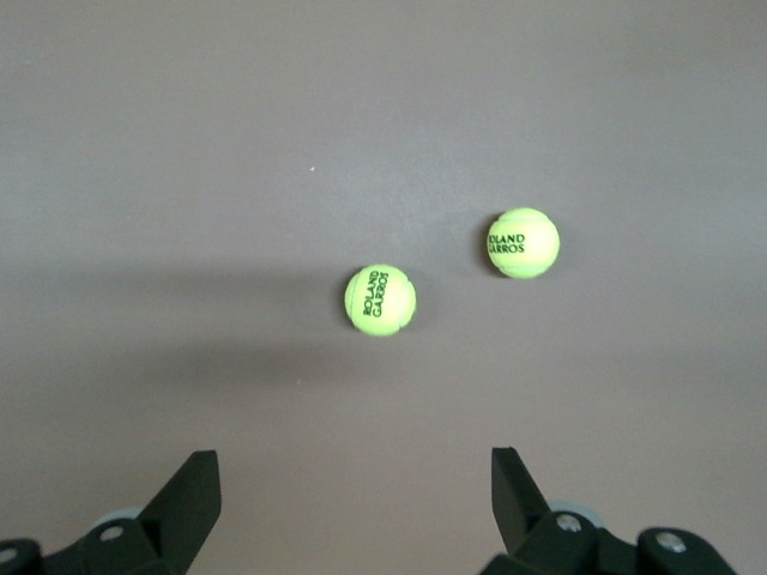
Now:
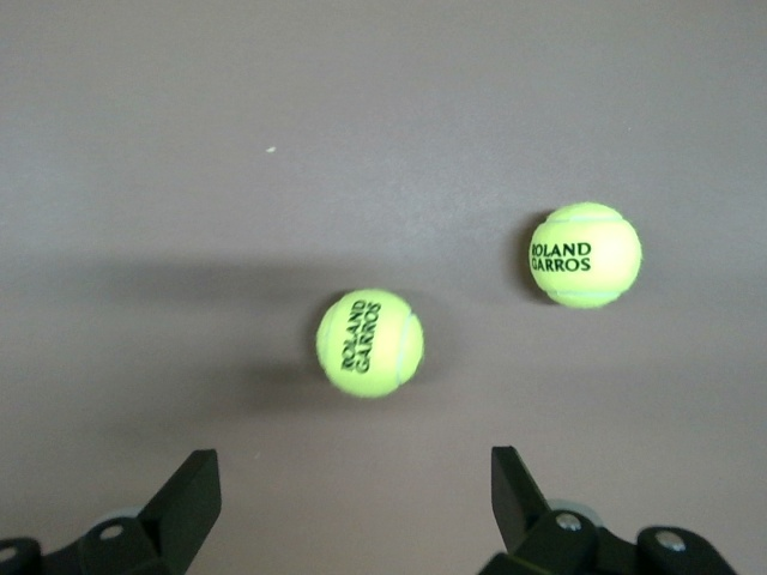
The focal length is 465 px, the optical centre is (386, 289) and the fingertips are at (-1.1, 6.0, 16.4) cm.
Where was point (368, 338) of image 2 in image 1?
[381, 294]
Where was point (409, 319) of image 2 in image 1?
[406, 284]
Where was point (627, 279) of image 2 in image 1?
[550, 259]
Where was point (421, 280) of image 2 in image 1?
[413, 260]
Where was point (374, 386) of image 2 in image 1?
[383, 327]
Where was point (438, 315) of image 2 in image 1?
[425, 283]
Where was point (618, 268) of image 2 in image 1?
[544, 251]
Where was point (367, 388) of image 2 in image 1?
[379, 329]
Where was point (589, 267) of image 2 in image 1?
[523, 250]
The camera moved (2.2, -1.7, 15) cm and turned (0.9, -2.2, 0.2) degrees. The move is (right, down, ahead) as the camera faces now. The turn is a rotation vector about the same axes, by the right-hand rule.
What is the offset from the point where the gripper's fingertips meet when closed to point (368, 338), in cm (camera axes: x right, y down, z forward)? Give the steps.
In image 1: (381, 294)
Lens distortion: small
Corrected for the turn = (381, 294) rotated by (-0.9, 2.2, -0.2) degrees = (399, 301)
Parallax in y = 301 - 338 = -37 px
Pixels from centre = 301 - 289 = 12 px
Depth = (focal length · move down - pixels from centre · move ahead) / parallax = (465 · (-1.7) - 12 · 15) / (-37) = (-790.5 - 180) / (-37) = -970.5 / (-37) = 26.2 cm
Right of the camera = (x - centre x) · depth / focal length = (368 - 386) · 26.2 / 465 = -1.0 cm
Down from the camera = (y - centre y) · depth / focal length = (338 - 289) · 26.2 / 465 = 2.8 cm
Offset = (right, down, depth) - fingertips = (-1.0, 2.8, 26.2) - (-1.1, 6.0, 16.4) = (0.1, -3.2, 9.8) cm
Between the fingers? no
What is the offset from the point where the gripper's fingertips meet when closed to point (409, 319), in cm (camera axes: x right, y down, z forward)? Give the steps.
In image 1: (406, 284)
Lens distortion: small
Corrected for the turn = (406, 284) rotated by (-0.9, 2.2, -0.2) degrees = (424, 291)
Parallax in y = 291 - 319 = -28 px
Pixels from centre = 291 - 289 = 2 px
Depth = (focal length · move down - pixels from centre · move ahead) / parallax = (465 · (-1.7) - 2 · 15) / (-28) = (-790.5 - 30) / (-28) = -820.5 / (-28) = 29.3 cm
Right of the camera = (x - centre x) · depth / focal length = (409 - 386) · 29.3 / 465 = 1.4 cm
Down from the camera = (y - centre y) · depth / focal length = (319 - 289) · 29.3 / 465 = 1.9 cm
Offset = (right, down, depth) - fingertips = (1.4, 1.9, 29.3) - (-1.1, 6.0, 16.4) = (2.5, -4.1, 12.9) cm
Between the fingers? no
